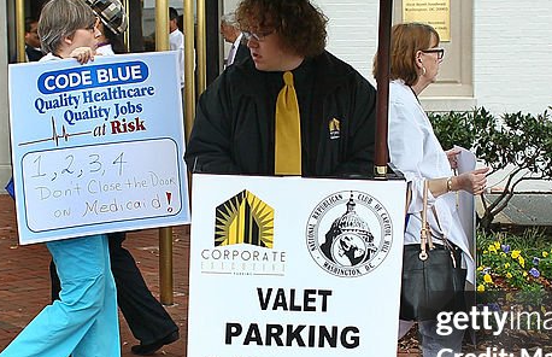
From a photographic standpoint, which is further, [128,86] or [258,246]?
[128,86]

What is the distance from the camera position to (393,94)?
5.15 meters

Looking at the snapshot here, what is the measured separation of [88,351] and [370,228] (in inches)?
84.7

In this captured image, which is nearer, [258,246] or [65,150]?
[258,246]

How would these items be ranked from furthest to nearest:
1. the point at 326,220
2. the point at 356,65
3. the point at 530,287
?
the point at 356,65, the point at 530,287, the point at 326,220

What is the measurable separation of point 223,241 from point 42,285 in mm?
5092

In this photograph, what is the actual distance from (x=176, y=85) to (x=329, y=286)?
229 cm

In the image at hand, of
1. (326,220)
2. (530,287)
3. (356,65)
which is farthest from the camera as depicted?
(356,65)

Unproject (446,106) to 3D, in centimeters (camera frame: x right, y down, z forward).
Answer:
(190, -80, 1372)

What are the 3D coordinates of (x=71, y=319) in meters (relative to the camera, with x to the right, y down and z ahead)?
(-0.92, 0.64, 5.58)

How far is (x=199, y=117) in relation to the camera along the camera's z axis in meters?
4.48

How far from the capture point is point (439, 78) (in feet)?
45.5

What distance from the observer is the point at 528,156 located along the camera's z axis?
965 centimetres

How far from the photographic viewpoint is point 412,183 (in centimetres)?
506

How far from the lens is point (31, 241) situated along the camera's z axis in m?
5.68

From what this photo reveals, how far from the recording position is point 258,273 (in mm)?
4187

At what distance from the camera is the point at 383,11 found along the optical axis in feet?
15.4

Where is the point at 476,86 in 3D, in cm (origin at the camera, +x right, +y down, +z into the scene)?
(225, -103, 1376)

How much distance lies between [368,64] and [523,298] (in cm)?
637

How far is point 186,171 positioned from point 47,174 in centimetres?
79

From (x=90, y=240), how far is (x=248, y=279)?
1780mm

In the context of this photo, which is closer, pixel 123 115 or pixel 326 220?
pixel 326 220

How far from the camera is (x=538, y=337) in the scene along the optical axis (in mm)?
7365
